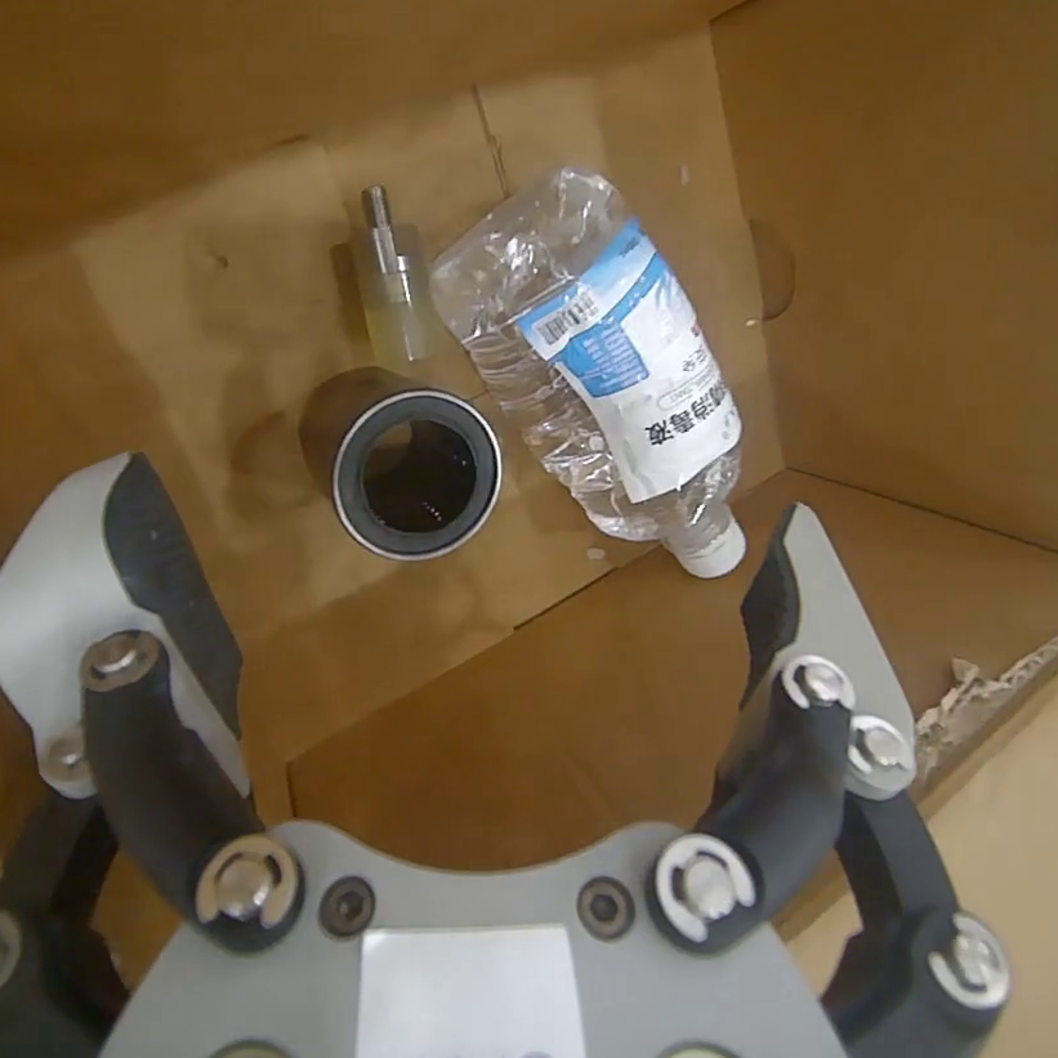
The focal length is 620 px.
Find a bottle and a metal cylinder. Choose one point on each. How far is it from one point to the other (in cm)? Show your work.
Bottle: pixel (576, 324), depth: about 19.9 cm
Metal cylinder: pixel (410, 471), depth: about 20.8 cm
Difference across the image: about 7.2 cm
Depth difference = 20.8 - 19.9 = 0.9 cm
Total distance = sqrt(difference across the image^2 + depth difference^2) = sqrt(7.2^2 + 0.9^2) = 7.3 cm
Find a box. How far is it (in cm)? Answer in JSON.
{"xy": [1005, 230], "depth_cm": 19.0}
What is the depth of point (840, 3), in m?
0.20
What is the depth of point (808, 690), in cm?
7.7
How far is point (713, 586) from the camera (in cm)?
27.0
